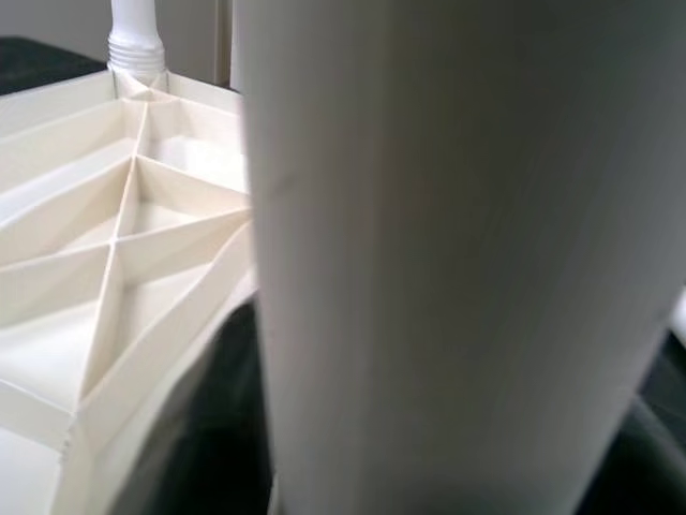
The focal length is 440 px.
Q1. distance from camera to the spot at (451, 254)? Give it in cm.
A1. approximately 5.1 centimetres

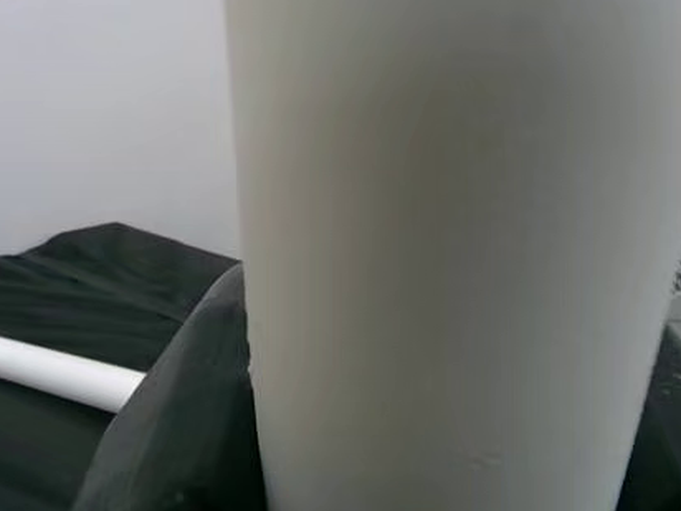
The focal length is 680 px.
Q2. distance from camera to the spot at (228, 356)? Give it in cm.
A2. approximately 6.7 centimetres

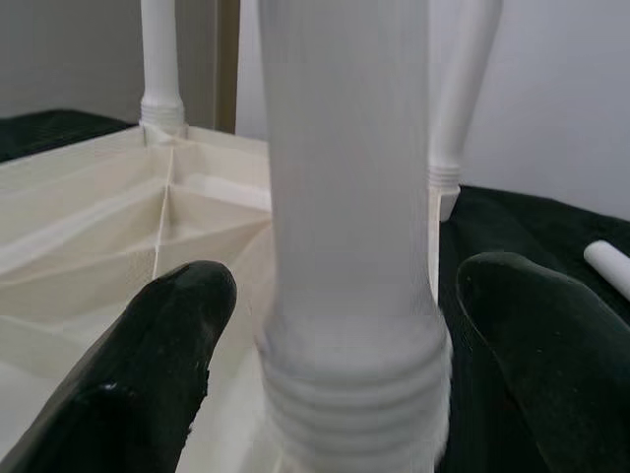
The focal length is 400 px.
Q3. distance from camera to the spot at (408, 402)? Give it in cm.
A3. approximately 7.7 centimetres

